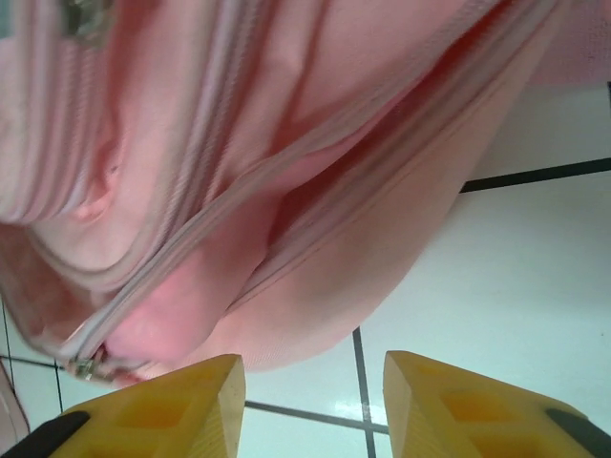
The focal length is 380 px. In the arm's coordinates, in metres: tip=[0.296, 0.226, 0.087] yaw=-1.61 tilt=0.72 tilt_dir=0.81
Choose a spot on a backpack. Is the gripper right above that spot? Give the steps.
Backpack: at (230, 172)
Where the gripper would land: (411, 312)
Offset right in the picture ~ -0.021 m
Offset up in the picture ~ 0.051 m
Picture right, in the arm's axes = (cos(yaw), sin(yaw)) = (cos(-1.61), sin(-1.61)) = (-0.039, -0.999)
Picture up, in the arm's axes = (-sin(yaw), cos(yaw)) = (0.999, -0.039)
Move = offset right * picture right + offset up * picture up = -0.021 * (-0.039, -0.999) + 0.051 * (0.999, -0.039) = (0.052, 0.019) m
Goal = tip + move = (0.296, 0.226) + (0.052, 0.019) = (0.348, 0.245) m
Distance to move = sqrt(0.052**2 + 0.019**2) = 0.055 m
Lined up (within 0.02 m)? 0.055 >= 0.02, so no
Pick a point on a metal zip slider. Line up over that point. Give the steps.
Metal zip slider: at (88, 18)
Where the gripper would land: (411, 312)
Offset right in the picture ~ -0.032 m
Offset up in the picture ~ 0.082 m
Picture right, in the arm's axes = (cos(yaw), sin(yaw)) = (cos(-1.61), sin(-1.61)) = (-0.039, -0.999)
Picture up, in the arm's axes = (-sin(yaw), cos(yaw)) = (0.999, -0.039)
Move = offset right * picture right + offset up * picture up = -0.032 * (-0.039, -0.999) + 0.082 * (0.999, -0.039) = (0.083, 0.029) m
Goal = tip + move = (0.296, 0.226) + (0.083, 0.029) = (0.379, 0.255) m
Distance to move = sqrt(0.083**2 + 0.029**2) = 0.088 m
Lined up before moving (within 0.02 m)? 0.088 >= 0.02, so no
